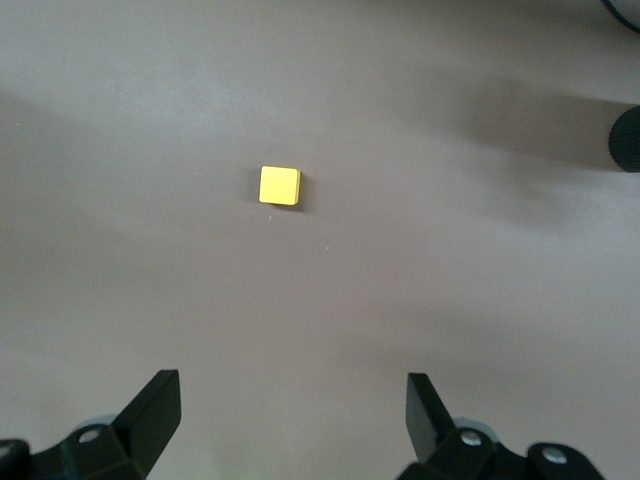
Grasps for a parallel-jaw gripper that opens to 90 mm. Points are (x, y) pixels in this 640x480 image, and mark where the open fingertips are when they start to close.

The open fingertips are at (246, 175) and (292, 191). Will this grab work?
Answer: No

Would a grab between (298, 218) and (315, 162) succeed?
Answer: No

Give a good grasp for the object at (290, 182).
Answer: [[257, 184], [306, 187]]

